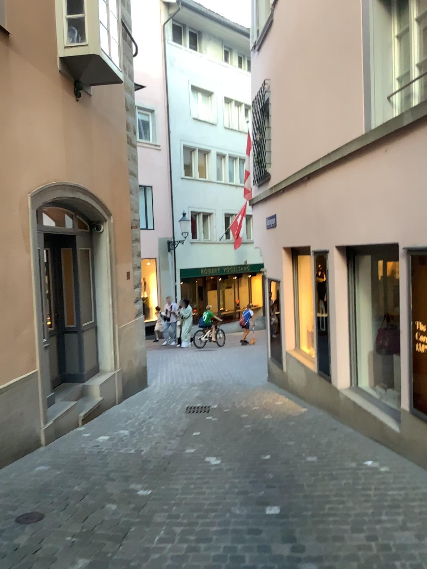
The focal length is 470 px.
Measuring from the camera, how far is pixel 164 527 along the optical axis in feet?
9.94

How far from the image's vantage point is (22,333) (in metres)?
4.63

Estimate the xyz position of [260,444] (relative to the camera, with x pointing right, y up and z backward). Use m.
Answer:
(0.48, -1.66, -4.74)

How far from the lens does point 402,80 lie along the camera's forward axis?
4301 millimetres

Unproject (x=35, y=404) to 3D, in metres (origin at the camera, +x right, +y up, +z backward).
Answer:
(-1.76, -1.26, -4.72)

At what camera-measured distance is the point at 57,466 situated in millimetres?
4250

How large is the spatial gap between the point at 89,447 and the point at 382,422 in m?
2.98

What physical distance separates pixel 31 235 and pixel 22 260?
0.29 meters

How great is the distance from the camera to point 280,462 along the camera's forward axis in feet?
13.7

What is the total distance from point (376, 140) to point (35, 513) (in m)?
4.10

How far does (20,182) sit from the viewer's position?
4727 millimetres

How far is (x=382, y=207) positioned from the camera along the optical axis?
173 inches

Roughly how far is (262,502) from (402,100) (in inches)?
141

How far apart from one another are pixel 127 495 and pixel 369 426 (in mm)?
2622

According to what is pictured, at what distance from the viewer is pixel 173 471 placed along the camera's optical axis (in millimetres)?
4090

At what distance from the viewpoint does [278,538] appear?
2.83 metres

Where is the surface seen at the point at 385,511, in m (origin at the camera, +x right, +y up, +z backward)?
(1.13, -1.53, -3.11)
